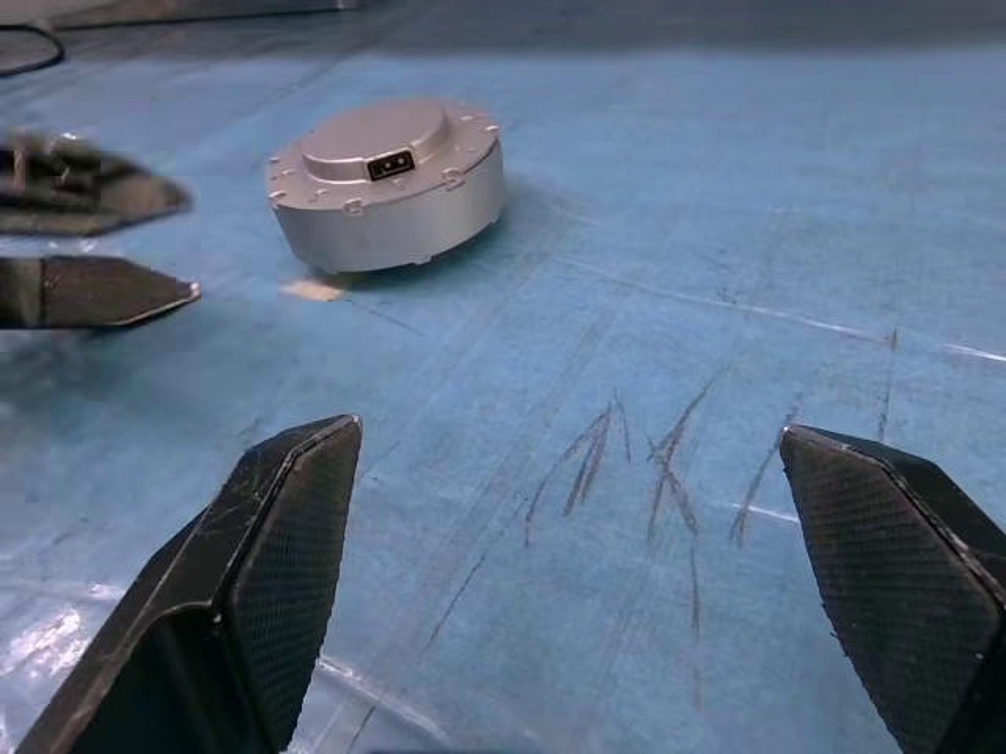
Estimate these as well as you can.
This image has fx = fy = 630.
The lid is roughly 3 inches across.
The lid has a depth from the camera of 9 inches.
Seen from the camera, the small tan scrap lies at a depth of 9 inches.
